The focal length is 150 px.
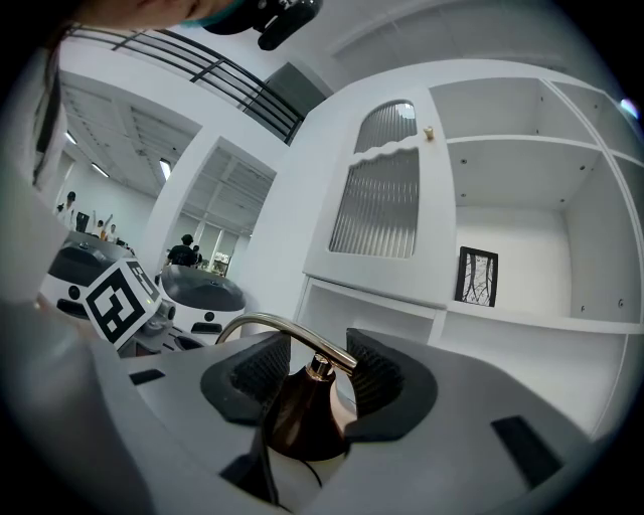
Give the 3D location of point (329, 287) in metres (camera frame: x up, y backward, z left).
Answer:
(-0.068, -0.316, -0.017)

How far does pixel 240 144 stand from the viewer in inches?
51.84

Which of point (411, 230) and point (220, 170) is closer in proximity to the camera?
point (411, 230)

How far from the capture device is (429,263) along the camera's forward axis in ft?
0.61

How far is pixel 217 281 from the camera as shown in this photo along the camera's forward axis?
744mm

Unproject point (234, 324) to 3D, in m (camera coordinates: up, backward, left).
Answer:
(-0.064, -0.121, 0.080)

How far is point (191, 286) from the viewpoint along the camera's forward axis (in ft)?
1.99

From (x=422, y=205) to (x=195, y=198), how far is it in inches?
170.83

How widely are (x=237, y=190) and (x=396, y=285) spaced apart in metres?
3.05

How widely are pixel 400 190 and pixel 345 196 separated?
134mm

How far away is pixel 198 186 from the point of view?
7.608 ft

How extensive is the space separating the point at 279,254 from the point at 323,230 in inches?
28.04

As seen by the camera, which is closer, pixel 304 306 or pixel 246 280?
pixel 304 306

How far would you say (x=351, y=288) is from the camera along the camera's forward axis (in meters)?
0.28

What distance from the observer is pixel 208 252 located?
16.988ft

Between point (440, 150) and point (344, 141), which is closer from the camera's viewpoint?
point (440, 150)

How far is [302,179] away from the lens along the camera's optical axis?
1152mm
